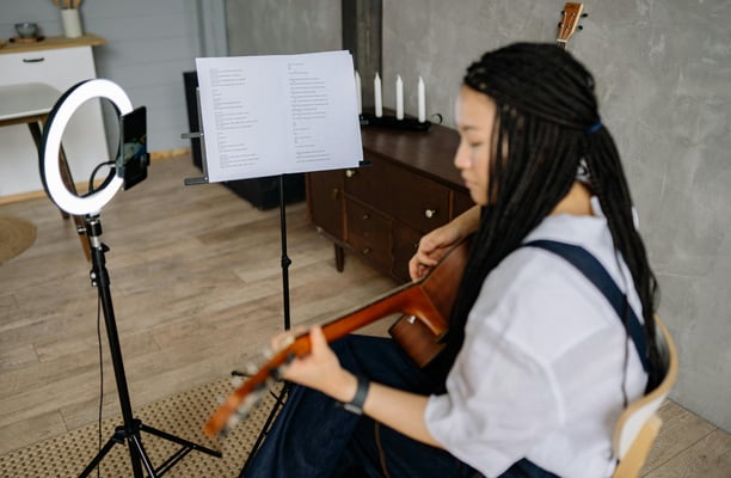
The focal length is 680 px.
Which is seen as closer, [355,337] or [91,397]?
[355,337]

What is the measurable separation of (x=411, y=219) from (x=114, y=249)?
1554 millimetres

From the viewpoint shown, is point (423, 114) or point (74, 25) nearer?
point (423, 114)

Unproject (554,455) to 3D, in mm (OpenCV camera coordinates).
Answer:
(289, 331, 1037)

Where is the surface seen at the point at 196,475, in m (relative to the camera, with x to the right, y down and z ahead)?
(-0.47, 0.65, 1.87)

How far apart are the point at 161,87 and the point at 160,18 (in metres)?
0.42

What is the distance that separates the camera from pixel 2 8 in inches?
145

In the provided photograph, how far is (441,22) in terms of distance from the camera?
2.63 m

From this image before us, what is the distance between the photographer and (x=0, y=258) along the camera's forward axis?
312cm

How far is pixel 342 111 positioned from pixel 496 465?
111 cm

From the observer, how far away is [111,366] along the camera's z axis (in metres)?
2.34

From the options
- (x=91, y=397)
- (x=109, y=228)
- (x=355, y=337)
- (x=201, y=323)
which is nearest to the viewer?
(x=355, y=337)

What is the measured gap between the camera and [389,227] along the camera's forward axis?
2.54 m

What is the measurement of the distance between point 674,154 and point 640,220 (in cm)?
24

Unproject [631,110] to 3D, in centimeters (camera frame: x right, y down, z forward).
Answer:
(79, -38, 201)

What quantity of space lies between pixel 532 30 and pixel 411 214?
0.74 metres

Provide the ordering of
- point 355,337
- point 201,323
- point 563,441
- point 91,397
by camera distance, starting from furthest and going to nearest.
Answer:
1. point 201,323
2. point 91,397
3. point 355,337
4. point 563,441

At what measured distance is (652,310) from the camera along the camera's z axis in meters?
1.07

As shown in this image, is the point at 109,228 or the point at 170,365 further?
the point at 109,228

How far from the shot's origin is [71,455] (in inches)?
76.5

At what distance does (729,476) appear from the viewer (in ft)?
6.16

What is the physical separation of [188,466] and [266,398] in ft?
1.17

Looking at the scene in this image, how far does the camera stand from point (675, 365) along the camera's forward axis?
1.03 meters
